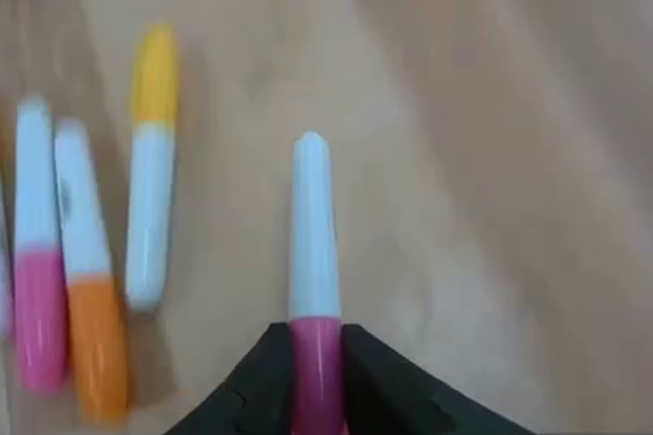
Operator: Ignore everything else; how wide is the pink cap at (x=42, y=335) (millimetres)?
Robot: 13 millimeters
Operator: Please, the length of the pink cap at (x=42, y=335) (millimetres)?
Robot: 37 millimeters
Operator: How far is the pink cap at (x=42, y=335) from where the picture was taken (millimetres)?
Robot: 118 millimeters
